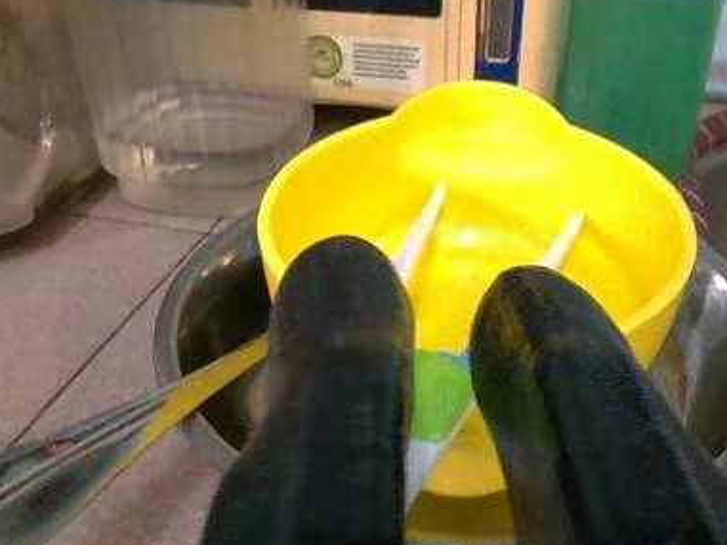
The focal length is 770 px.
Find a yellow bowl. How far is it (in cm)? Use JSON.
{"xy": [516, 168], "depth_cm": 23.9}
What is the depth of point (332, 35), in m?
0.33
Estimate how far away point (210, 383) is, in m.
0.17
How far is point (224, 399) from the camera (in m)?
0.18
